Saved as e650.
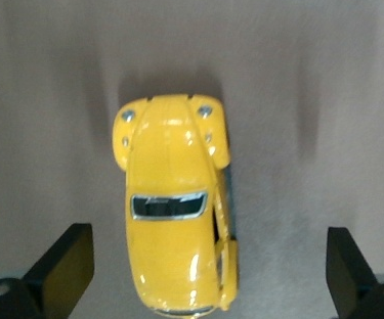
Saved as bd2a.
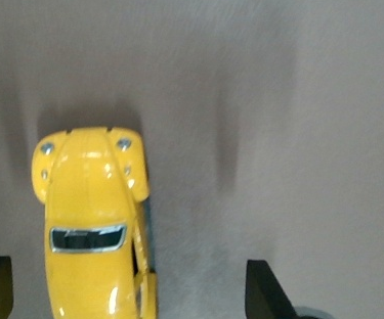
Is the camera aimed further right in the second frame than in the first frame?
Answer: Yes.
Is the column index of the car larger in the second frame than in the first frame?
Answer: No.
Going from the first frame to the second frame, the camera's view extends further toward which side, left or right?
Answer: Right.
